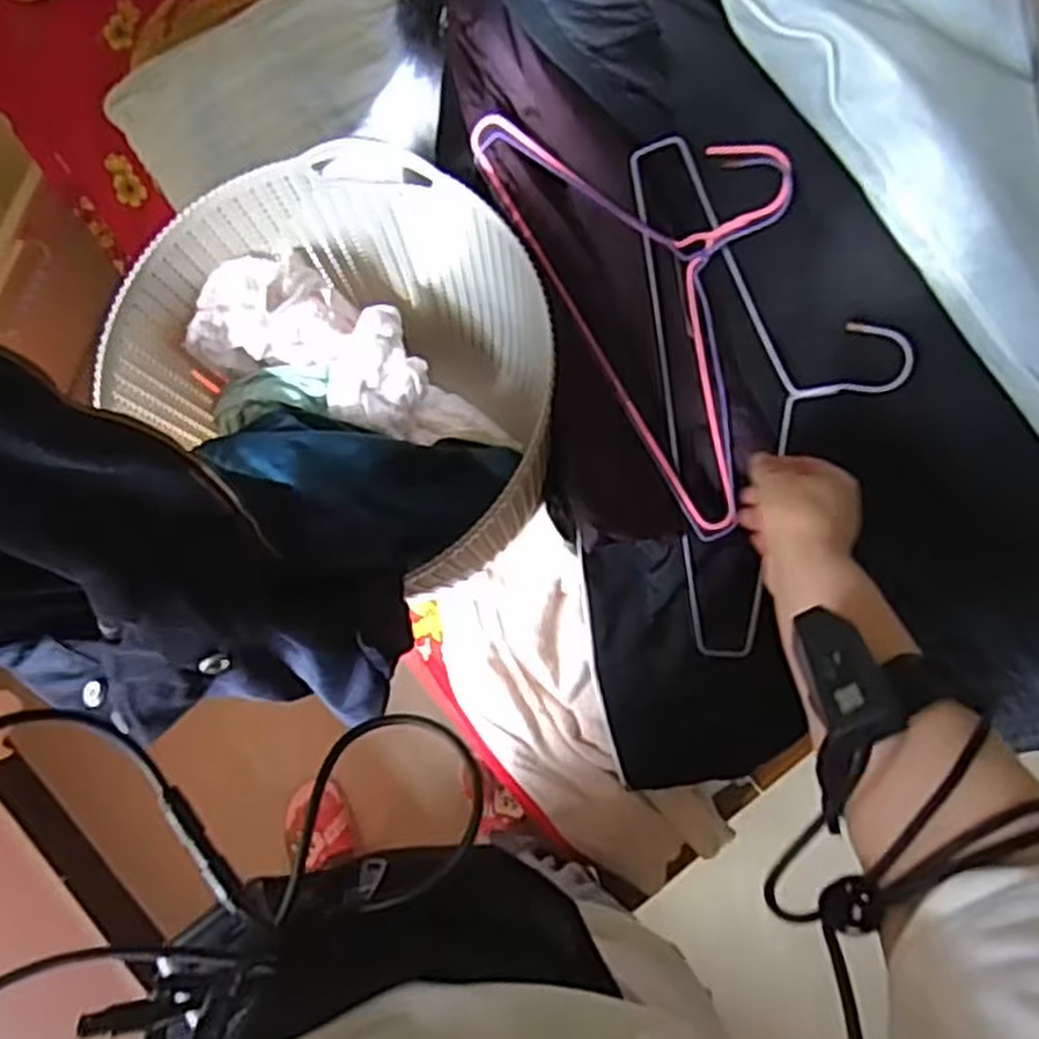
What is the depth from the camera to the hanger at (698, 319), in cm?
68.9
